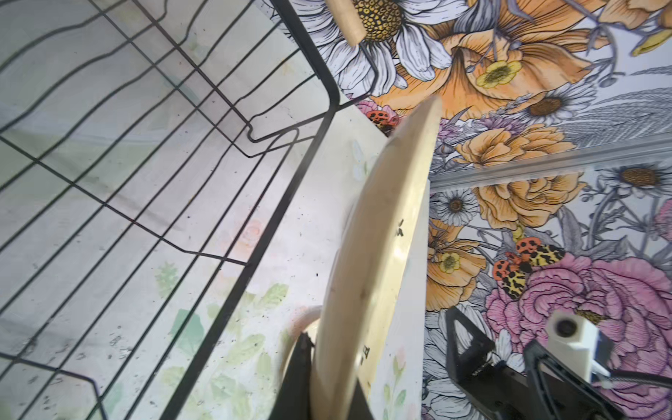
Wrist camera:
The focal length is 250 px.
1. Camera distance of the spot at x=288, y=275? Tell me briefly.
Roughly 37.6 centimeters.
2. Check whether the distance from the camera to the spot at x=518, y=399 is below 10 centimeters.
no
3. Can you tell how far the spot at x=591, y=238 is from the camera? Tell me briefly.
Maybe 59.9 centimeters.
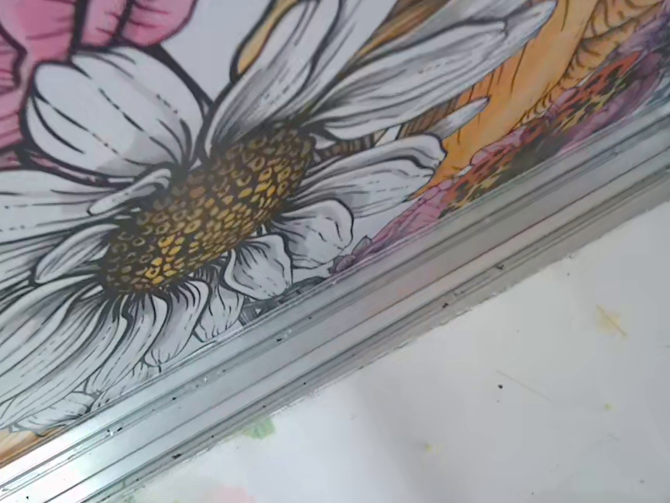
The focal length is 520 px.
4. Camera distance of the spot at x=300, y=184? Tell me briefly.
Roughly 24.6 centimeters.
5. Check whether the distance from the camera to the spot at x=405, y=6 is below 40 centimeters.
yes
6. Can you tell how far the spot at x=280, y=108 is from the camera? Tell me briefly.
Maybe 19.0 centimeters.
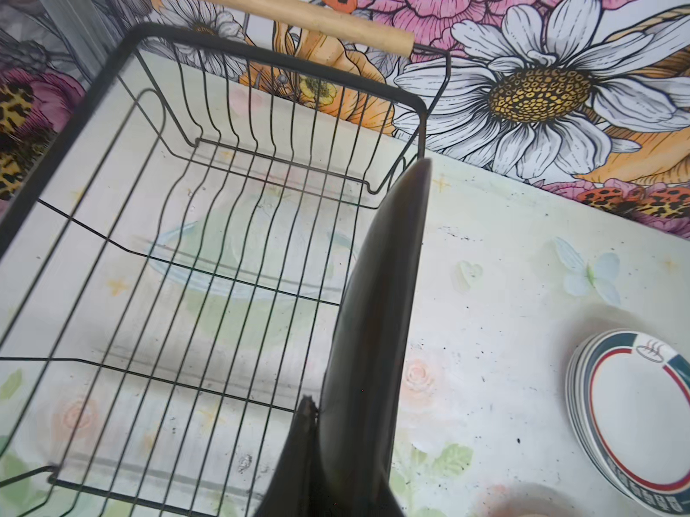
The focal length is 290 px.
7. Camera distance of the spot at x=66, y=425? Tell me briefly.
Roughly 29.4 centimeters.
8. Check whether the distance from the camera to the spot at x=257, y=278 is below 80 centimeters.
yes
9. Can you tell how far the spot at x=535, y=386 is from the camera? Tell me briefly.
Maybe 39.3 centimeters.
